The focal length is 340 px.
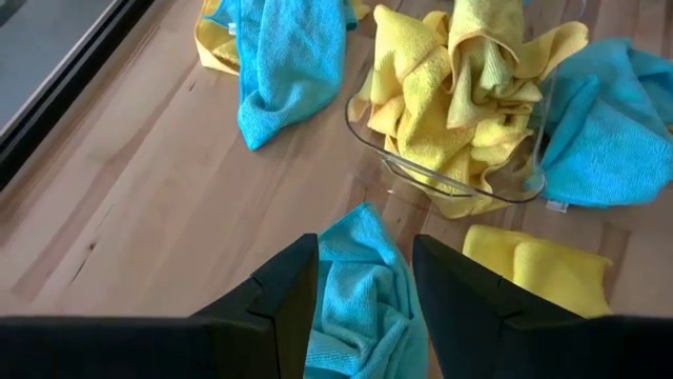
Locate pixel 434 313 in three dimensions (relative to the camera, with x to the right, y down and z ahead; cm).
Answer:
(2.5, 3.1, 8.7)

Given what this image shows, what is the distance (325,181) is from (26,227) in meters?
0.30

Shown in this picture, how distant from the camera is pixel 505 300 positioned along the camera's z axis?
0.211 ft

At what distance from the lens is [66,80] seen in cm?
36.6

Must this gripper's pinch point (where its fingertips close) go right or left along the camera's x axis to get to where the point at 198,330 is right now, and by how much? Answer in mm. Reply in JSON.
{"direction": "left", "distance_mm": 25}

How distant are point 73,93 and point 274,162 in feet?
0.78

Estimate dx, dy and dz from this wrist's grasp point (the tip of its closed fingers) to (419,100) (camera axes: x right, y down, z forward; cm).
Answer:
(6.3, -10.3, 20.0)

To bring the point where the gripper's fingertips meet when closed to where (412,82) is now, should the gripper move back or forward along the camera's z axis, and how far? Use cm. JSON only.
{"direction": "forward", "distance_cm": 19.4}

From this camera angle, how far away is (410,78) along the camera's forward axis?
0.30 metres

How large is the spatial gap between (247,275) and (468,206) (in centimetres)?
23.0

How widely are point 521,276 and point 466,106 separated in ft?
0.53

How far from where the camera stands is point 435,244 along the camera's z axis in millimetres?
95

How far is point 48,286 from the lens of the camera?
0.32m

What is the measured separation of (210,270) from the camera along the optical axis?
1.083 feet

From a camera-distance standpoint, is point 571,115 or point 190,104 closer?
point 571,115

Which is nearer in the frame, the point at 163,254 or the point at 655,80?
the point at 163,254

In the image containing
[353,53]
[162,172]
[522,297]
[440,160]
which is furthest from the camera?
[353,53]

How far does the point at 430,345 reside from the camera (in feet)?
1.05

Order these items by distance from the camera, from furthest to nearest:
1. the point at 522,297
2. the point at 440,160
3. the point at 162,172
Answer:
the point at 162,172, the point at 440,160, the point at 522,297

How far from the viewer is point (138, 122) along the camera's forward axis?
373mm

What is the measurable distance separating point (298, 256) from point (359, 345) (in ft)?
0.70

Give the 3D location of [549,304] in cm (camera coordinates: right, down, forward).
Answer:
(3.9, 2.1, 6.3)

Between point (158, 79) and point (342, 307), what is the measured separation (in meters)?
0.33

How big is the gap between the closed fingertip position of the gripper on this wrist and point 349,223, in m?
0.22

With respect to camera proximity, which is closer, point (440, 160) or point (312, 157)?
point (440, 160)

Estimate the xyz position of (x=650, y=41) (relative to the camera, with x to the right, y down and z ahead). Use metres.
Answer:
(0.418, -0.202, 0.453)

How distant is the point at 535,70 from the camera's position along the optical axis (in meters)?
0.34
